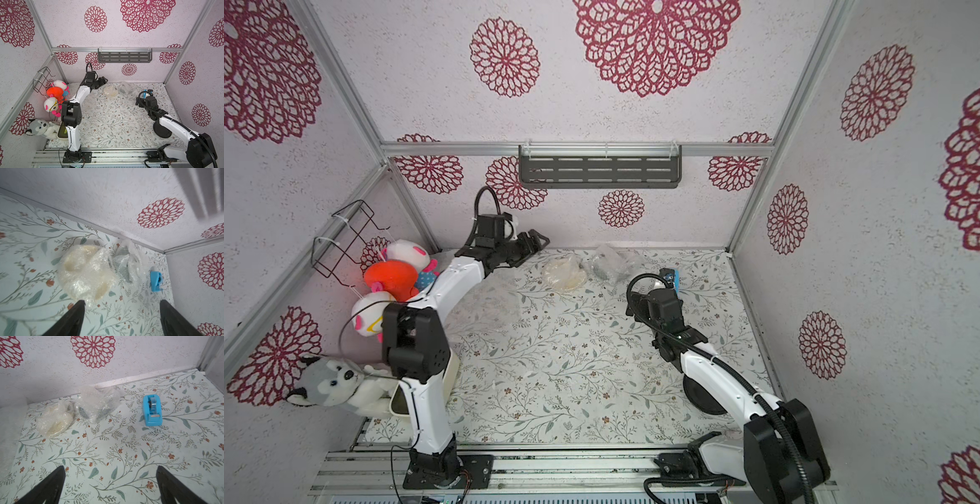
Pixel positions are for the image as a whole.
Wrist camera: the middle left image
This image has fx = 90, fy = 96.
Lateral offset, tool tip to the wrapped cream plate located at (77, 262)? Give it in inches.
5.2 inches to the left
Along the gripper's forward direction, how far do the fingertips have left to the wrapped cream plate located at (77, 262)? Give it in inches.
approx. 6.2 inches
